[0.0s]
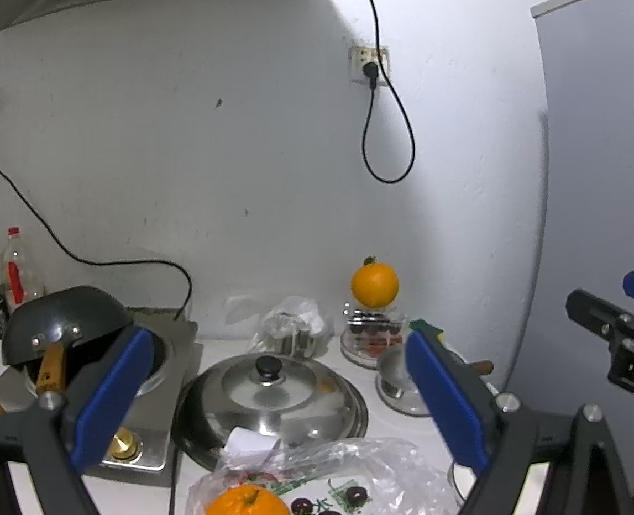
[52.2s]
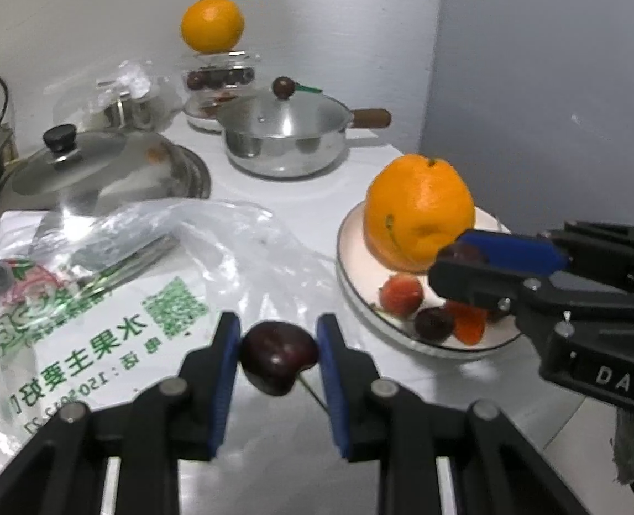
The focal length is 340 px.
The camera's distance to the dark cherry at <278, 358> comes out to 4.2 inches.
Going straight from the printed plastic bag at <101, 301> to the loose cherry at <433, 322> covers 10.3 inches.
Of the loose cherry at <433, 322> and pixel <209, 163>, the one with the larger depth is pixel <209, 163>.
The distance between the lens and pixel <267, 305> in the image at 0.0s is 30.2 inches.
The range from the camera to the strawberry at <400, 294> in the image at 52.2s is 9.1 inches.
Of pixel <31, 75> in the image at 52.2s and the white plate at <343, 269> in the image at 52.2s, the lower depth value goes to the white plate at <343, 269> in the image at 52.2s.
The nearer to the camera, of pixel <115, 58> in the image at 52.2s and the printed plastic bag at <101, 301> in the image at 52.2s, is the printed plastic bag at <101, 301> in the image at 52.2s.
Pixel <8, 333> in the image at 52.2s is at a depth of 7.2 inches.
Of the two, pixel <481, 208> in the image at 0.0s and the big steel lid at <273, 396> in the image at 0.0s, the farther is pixel <481, 208> in the image at 0.0s.
